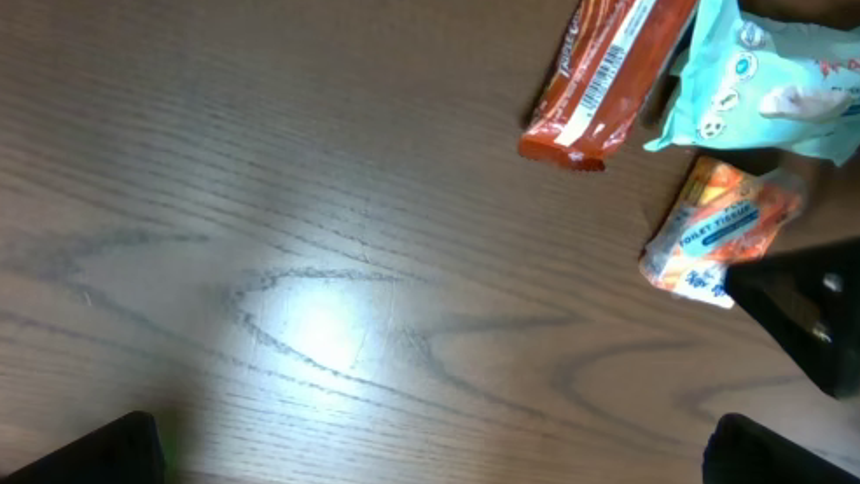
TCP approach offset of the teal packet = 195 millimetres
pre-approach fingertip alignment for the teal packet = right by 164 millimetres, up by 25 millimetres
